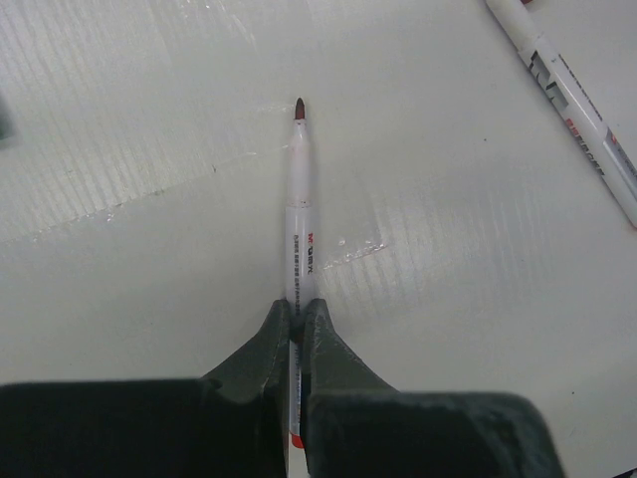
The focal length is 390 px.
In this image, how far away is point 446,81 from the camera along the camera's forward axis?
0.451ft

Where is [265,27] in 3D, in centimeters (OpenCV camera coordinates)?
(-1.9, -7.0, 12.4)

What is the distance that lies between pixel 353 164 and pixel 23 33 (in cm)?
10.9

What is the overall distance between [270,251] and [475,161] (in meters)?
0.085

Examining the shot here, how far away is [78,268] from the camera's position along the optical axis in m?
0.135

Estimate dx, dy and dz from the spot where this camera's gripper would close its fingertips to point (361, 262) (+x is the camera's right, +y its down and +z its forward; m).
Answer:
(0.023, -0.017, 0.002)

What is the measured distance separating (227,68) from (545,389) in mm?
195

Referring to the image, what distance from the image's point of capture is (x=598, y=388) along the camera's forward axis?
186 millimetres

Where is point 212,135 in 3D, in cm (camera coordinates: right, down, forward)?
(-3.7, -3.6, 13.0)

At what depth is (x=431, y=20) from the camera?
131 mm

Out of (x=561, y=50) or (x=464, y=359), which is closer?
(x=561, y=50)

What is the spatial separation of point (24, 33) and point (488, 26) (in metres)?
0.149

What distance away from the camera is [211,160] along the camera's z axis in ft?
0.434

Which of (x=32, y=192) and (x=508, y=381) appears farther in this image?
(x=508, y=381)

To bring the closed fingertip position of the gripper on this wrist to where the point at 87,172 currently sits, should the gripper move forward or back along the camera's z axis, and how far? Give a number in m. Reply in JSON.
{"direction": "back", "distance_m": 0.021}

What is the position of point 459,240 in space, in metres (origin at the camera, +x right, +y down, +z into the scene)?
(0.054, -0.001, 0.154)

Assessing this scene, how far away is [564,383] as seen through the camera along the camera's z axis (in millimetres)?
182

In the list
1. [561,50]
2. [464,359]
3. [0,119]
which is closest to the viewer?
[0,119]

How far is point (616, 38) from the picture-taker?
0.468 ft

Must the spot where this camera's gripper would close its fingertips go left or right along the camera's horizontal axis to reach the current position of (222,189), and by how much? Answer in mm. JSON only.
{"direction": "left", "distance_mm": 27}

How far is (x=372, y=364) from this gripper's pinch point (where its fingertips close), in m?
0.042

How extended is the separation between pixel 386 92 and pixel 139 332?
12.6 cm

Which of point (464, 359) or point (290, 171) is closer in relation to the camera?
point (290, 171)

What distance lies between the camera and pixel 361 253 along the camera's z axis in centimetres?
14.9

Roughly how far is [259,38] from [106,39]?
0.153 ft

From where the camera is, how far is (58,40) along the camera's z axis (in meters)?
0.117

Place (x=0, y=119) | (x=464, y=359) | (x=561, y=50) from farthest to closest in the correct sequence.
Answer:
(x=464, y=359) → (x=561, y=50) → (x=0, y=119)
